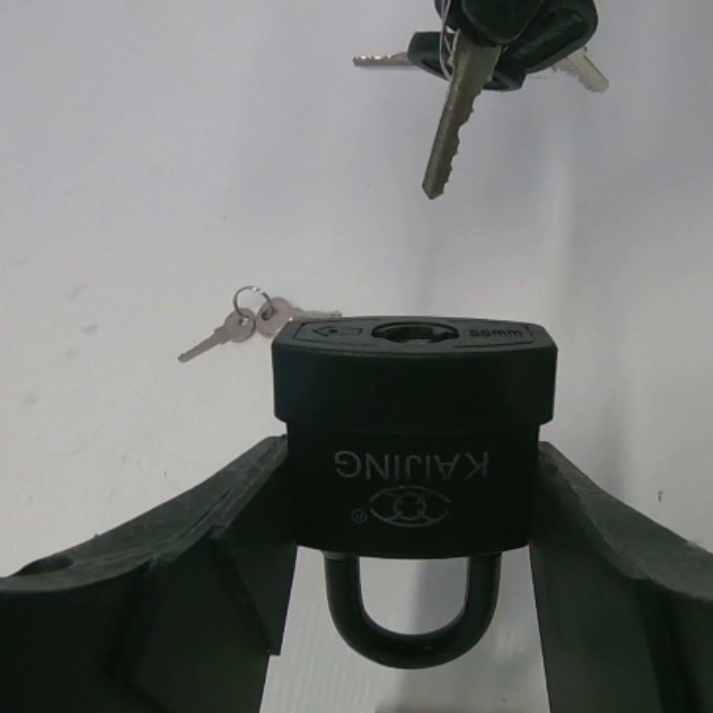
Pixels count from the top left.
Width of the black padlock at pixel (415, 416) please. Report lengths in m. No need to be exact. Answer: approximately 0.05 m
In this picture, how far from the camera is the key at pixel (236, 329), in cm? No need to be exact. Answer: approximately 30 cm
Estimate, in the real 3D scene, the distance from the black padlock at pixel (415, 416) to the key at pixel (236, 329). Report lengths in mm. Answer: approximately 212 mm
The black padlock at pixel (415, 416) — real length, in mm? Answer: approximately 79 mm
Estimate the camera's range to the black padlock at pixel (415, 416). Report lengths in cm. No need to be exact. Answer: approximately 12 cm
